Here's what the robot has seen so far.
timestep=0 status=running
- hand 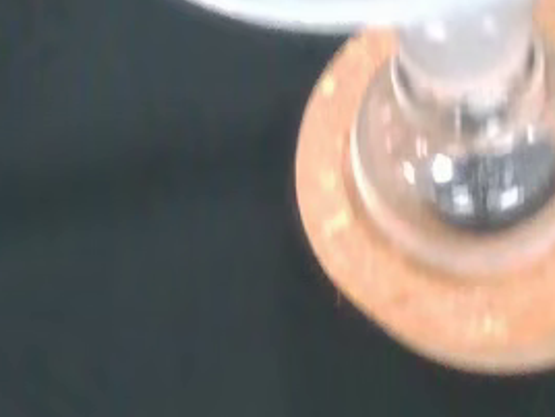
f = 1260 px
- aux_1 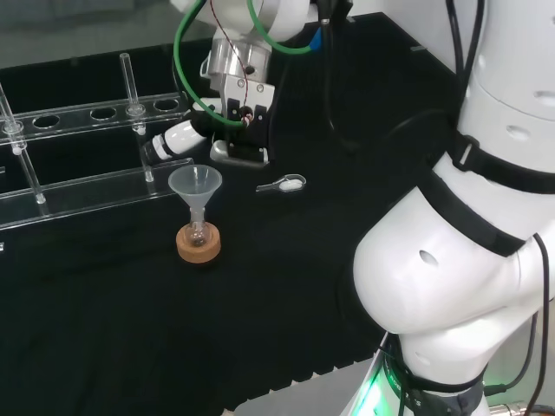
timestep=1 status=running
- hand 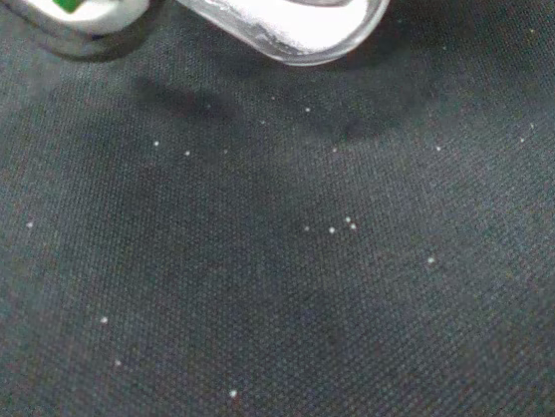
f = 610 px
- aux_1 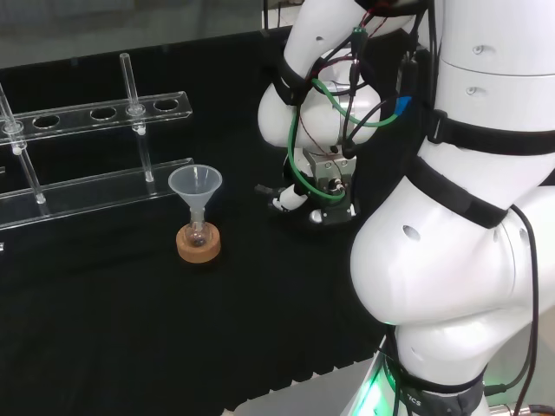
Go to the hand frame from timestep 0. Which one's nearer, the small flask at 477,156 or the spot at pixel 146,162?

small flask at 477,156

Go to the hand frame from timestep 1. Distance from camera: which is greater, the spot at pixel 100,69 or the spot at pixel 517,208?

spot at pixel 100,69

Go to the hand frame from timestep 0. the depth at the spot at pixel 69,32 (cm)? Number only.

34.0

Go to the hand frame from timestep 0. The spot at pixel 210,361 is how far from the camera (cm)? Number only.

30.2

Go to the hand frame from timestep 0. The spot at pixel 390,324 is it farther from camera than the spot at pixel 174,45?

no

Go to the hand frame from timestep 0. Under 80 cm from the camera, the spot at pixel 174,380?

yes

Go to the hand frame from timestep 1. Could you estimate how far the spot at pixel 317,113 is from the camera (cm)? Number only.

11.6

